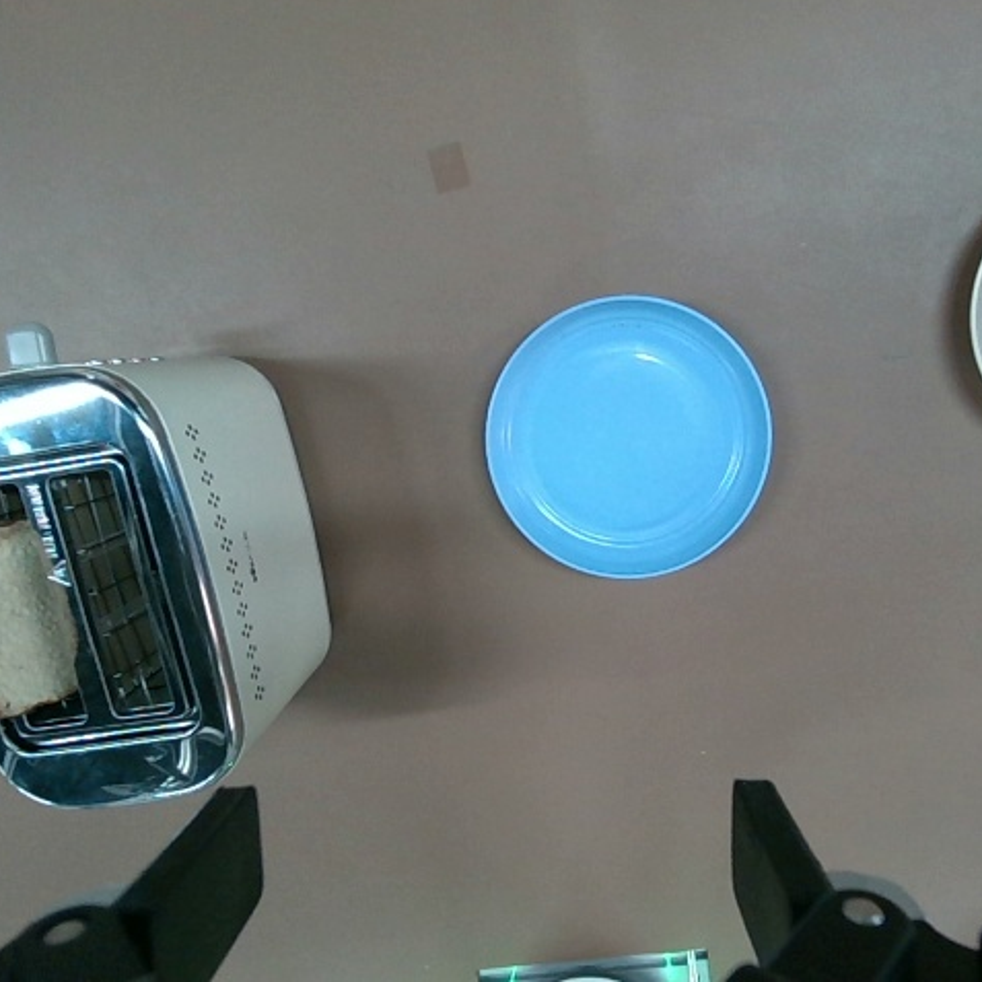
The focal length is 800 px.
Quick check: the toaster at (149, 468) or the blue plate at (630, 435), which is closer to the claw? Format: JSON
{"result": "toaster"}
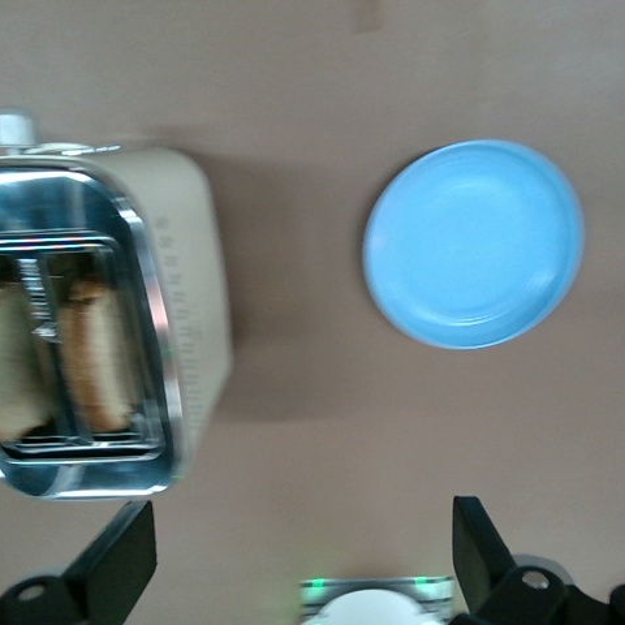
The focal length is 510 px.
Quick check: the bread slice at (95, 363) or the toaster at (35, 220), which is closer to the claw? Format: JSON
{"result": "bread slice"}
